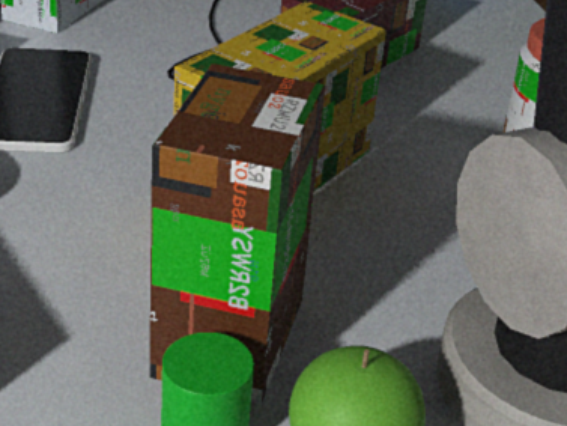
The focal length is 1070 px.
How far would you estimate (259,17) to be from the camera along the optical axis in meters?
1.01

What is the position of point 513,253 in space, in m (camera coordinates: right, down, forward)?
(0.114, 0.020, 0.530)

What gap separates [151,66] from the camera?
0.91 meters

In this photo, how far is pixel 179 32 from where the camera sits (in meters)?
0.97

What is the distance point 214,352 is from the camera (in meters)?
0.54

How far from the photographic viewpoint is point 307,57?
71.6cm

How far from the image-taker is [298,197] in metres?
0.57

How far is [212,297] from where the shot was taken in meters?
0.56

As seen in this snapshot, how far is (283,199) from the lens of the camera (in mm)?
525

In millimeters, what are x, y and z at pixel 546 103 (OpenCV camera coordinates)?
(126, -53, 511)

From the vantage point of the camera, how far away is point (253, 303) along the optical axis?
554 millimetres

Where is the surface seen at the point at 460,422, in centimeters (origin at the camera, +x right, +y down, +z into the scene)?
(9.7, 11.4, 58.6)
